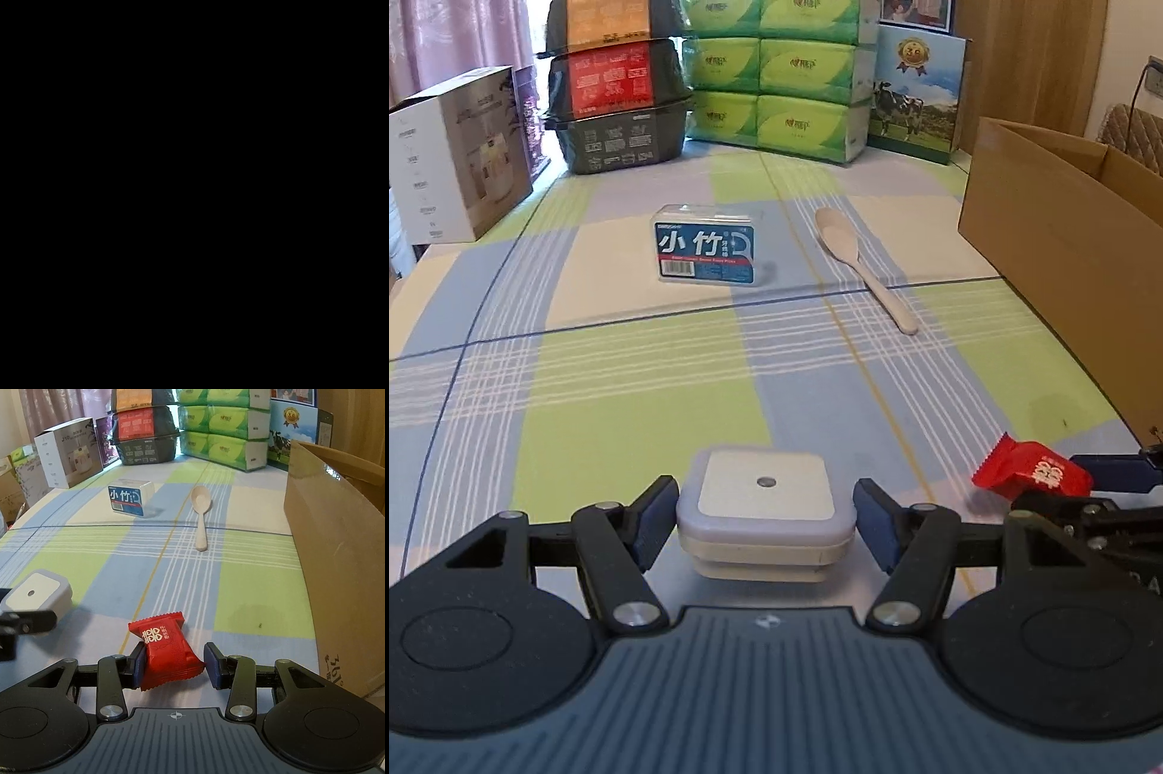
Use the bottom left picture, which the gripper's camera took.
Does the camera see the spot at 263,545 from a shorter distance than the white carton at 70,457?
yes
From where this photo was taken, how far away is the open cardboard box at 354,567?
4.8 in
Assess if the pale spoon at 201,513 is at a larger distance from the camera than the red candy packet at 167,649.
yes
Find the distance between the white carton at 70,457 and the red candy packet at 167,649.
22.9 in
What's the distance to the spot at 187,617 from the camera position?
8.2 in
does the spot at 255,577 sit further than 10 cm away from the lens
yes
